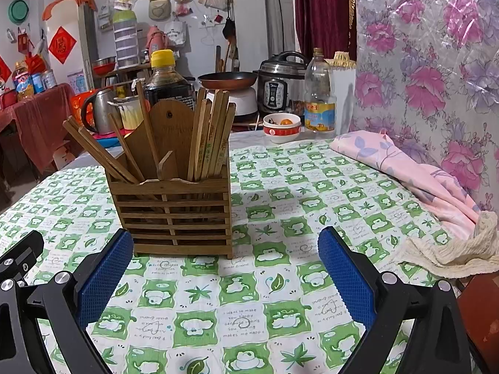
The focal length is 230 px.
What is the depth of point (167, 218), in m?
0.257
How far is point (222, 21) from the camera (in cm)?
200.4
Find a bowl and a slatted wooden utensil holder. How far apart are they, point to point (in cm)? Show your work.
Bowl: at (279, 133), depth ≈ 63.9 cm
Slatted wooden utensil holder: at (170, 215), depth ≈ 25.5 cm
Difference across the image ≈ 26.6 cm
Depth difference = 63.9 - 25.5 = 38.4 cm
Straight-line distance = √(difference across the image² + depth difference²) = √(26.6² + 38.4²) = 46.7 cm
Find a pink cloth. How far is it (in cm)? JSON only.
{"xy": [379, 157], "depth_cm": 42.1}
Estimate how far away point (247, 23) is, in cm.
186.9
